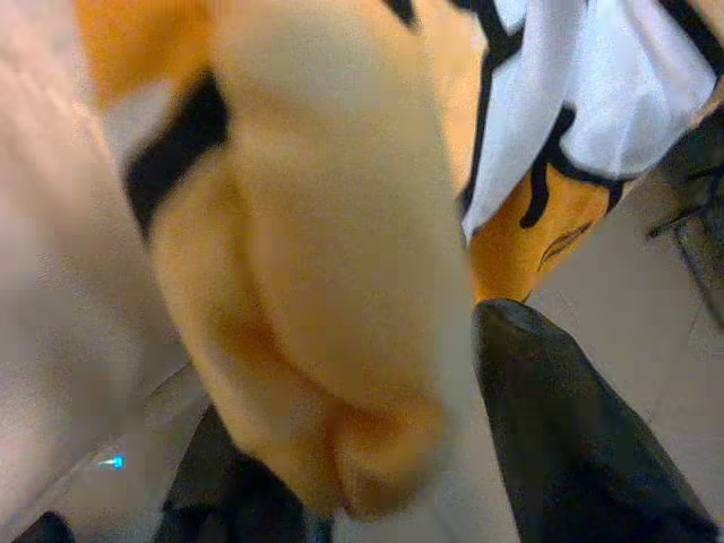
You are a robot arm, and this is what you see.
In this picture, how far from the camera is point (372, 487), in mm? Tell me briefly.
61 mm.
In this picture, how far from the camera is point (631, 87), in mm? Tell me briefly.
138 mm.
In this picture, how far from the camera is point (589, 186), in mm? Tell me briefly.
159 mm.
